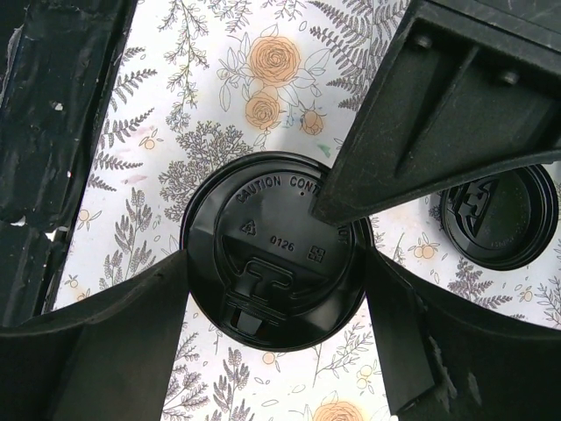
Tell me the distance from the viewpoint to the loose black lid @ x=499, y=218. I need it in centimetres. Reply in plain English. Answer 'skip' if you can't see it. Close to 27.1 cm.
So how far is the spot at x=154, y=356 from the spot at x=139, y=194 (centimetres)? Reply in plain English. Somewhere around 18.0 cm.
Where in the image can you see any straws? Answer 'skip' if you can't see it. skip
